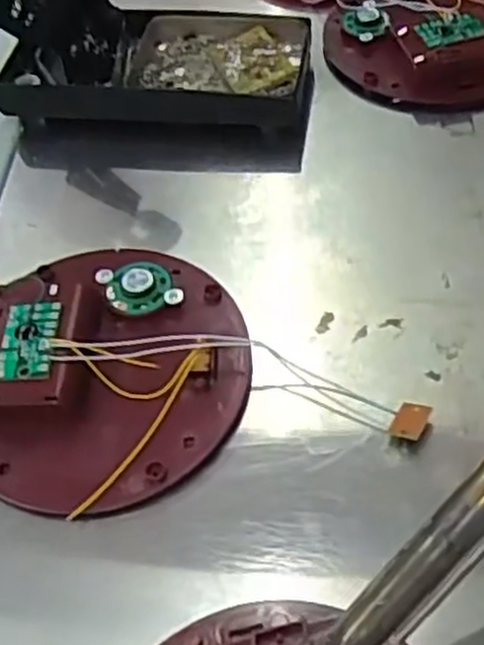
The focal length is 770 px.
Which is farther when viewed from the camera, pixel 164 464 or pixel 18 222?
pixel 18 222

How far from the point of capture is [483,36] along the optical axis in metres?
0.400

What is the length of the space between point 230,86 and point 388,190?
0.346ft

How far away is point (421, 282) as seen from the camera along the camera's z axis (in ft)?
1.098

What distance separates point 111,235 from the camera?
0.515 metres

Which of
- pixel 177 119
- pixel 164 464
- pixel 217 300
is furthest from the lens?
pixel 177 119

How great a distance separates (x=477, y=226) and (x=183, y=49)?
7.73 inches

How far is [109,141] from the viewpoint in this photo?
41.6 centimetres

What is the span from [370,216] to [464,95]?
3.88 inches

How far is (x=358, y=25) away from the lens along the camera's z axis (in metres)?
0.430

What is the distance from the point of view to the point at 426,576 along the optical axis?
194mm

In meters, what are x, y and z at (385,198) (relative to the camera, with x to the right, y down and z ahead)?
(0.069, -0.060, 0.367)

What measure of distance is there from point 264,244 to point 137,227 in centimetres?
18.5

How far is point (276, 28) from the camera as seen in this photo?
0.422 m

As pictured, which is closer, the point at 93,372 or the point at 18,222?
the point at 93,372

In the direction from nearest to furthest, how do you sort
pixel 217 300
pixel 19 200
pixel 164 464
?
pixel 164 464, pixel 217 300, pixel 19 200

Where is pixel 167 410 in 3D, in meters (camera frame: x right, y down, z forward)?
(-0.028, 0.033, 0.296)

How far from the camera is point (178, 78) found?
413 mm

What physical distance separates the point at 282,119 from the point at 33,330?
0.170 metres

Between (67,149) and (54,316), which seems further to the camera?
(67,149)

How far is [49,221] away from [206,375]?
24.3 cm

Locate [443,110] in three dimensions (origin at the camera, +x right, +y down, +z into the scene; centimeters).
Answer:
(10.7, -11.3, 40.2)

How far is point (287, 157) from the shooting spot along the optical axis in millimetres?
409
